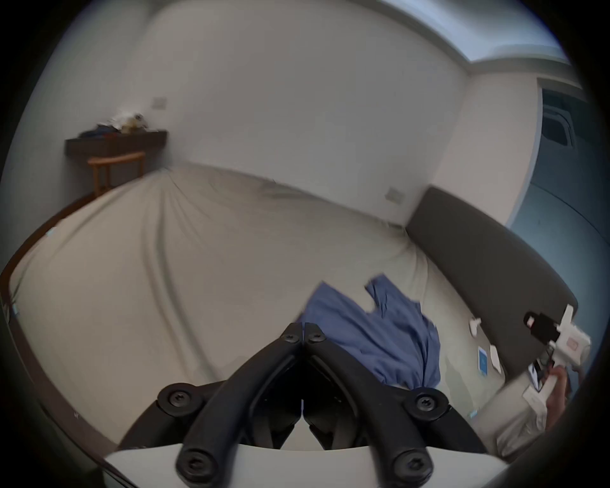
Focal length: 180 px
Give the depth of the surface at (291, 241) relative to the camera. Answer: 69.2 cm
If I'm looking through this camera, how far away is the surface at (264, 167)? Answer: 125.1 cm
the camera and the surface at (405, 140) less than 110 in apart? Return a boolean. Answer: true
